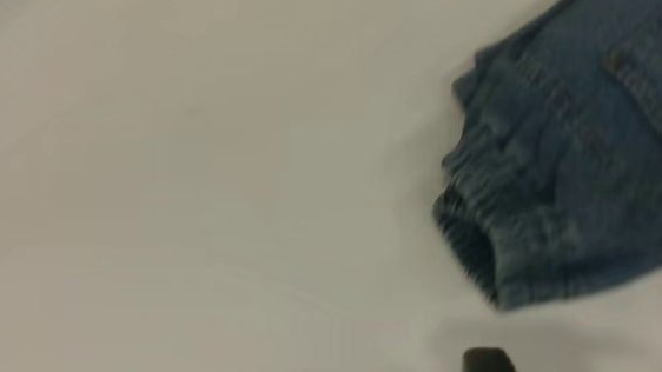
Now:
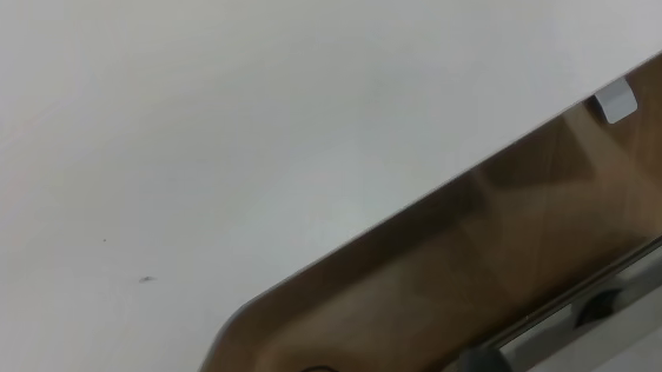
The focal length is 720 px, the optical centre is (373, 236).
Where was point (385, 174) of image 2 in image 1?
out of view
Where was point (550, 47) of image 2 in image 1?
out of view
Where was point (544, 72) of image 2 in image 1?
out of view
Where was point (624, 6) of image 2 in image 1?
out of view
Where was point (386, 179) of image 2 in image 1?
out of view
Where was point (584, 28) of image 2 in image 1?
out of view
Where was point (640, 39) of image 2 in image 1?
out of view
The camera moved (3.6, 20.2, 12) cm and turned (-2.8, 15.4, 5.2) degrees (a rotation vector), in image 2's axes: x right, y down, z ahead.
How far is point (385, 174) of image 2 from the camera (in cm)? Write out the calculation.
In image 1: out of view, so can't triangulate
Depth by eye ≈ 37.9 cm
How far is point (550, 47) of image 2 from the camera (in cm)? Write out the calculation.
In image 1: out of view, so can't triangulate
Depth by eye ≈ 40.8 cm
